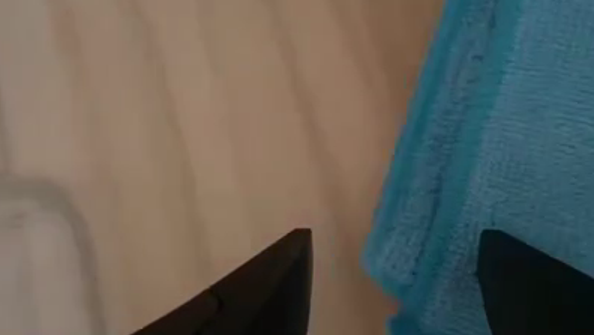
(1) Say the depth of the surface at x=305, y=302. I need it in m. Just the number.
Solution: 0.094
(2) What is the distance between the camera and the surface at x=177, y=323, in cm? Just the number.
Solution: 6.6
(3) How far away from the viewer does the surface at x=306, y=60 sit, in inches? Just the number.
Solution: 4.7
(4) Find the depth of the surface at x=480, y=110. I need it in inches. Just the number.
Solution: 4.3
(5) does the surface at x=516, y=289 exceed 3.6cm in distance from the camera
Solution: yes
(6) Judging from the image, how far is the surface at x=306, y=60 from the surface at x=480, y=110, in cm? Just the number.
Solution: 4.4
